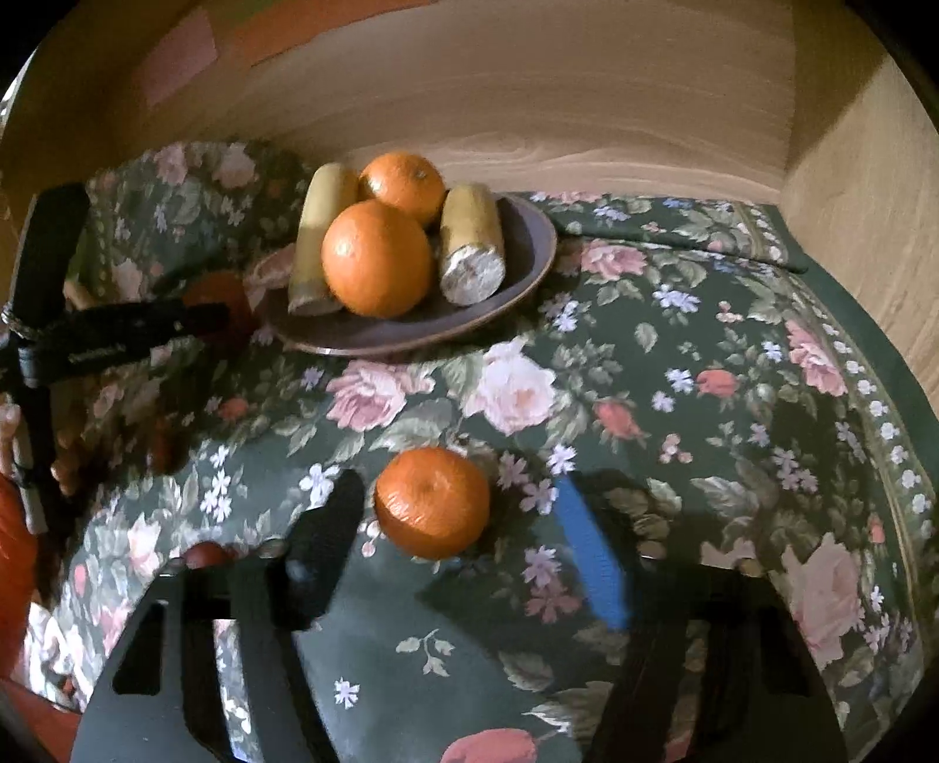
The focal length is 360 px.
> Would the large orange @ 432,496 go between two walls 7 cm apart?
Yes
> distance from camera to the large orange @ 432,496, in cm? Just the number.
9.8
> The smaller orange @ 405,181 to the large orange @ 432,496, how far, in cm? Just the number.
20.6
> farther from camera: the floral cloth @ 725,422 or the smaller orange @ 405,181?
smaller orange
